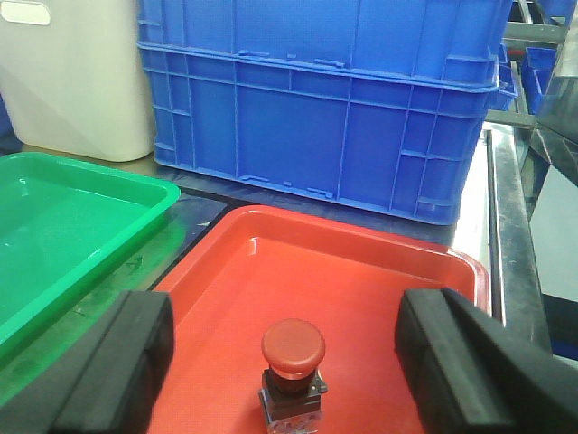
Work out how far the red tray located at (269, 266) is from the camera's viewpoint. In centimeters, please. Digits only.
45

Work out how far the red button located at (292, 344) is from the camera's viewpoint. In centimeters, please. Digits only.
27

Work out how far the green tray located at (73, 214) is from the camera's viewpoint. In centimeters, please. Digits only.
52

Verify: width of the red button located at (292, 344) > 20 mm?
Yes.

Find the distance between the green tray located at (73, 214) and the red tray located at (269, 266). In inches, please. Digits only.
10

